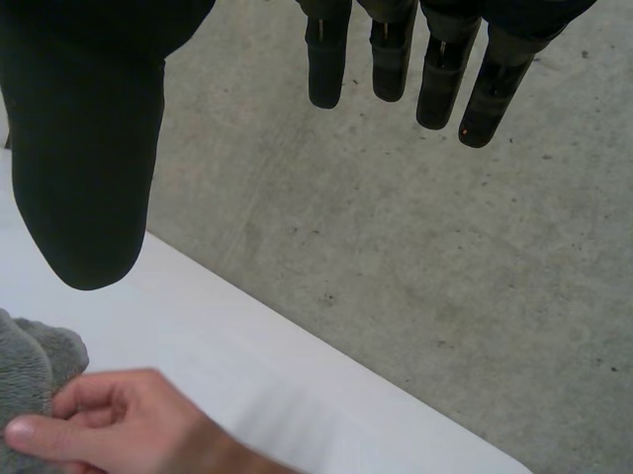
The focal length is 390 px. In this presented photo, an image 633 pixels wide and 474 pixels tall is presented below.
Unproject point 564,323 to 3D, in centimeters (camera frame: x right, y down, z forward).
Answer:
(39.1, 14.0, 60.2)

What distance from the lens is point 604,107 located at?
1.839ft

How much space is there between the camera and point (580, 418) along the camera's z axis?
0.607 meters

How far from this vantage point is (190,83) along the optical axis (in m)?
0.733

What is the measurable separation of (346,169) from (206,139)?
0.904 feet

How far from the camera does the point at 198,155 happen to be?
2.435 feet

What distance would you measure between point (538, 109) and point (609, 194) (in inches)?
6.41

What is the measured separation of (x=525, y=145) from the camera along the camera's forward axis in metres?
0.593

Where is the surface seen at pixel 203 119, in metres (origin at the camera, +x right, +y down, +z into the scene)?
(-0.207, -0.215, 0.733)

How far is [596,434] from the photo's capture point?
603mm

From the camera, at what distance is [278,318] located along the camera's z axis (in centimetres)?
70.4

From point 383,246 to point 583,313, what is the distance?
32.1 cm

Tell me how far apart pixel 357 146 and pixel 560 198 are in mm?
323

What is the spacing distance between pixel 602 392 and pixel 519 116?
44.6 centimetres

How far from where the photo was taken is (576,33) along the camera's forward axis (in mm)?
561

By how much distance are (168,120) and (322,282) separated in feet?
1.413

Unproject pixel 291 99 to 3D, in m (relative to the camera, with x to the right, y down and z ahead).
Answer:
(-0.038, -0.237, 0.684)

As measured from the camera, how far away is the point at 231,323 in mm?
622
